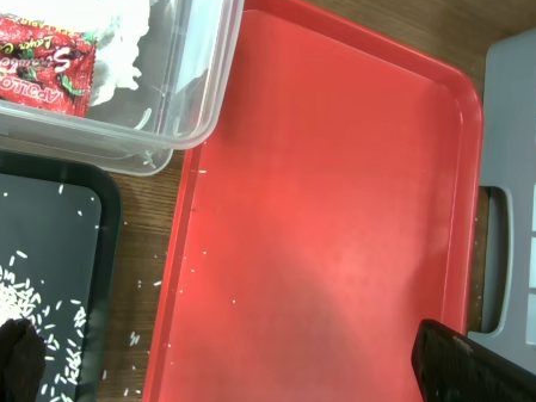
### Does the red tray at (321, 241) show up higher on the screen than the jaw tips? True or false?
True

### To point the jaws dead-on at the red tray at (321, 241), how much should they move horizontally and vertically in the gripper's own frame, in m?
0.08 metres to the right, then 0.10 metres down

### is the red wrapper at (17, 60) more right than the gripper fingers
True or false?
False

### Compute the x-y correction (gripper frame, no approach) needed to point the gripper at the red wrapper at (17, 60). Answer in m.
0.12 metres to the left, then 0.05 metres up

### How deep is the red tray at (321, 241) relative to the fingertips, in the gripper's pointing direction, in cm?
21 centimetres

